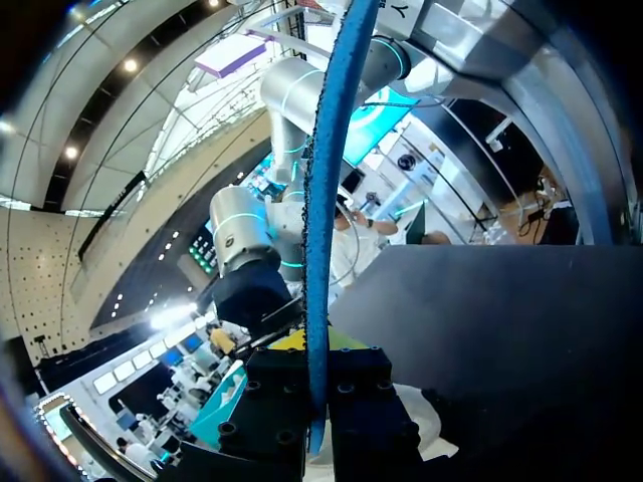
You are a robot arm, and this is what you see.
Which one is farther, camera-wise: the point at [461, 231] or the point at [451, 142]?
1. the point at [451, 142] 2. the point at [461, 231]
2
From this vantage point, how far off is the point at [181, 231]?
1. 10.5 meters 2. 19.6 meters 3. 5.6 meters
3
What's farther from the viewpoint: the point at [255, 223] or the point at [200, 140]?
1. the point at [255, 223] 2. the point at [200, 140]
2
